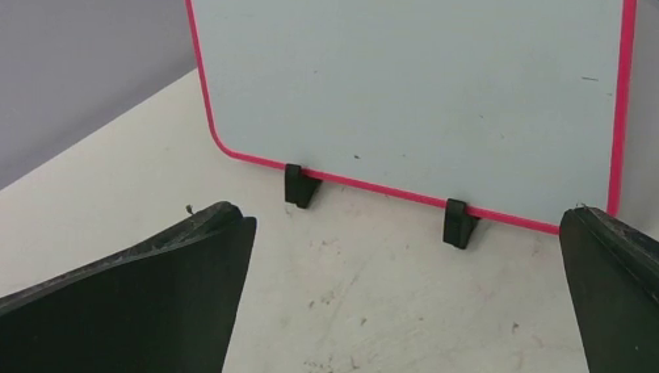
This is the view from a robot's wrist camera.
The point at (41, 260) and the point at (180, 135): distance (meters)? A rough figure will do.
0.18 meters.
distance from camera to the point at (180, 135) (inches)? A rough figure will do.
24 inches.
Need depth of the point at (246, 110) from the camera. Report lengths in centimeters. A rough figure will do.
48 centimeters.
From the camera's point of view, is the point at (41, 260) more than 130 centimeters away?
No.
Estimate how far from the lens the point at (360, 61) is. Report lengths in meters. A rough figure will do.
0.38 meters.
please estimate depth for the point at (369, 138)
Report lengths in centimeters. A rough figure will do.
41 centimeters.
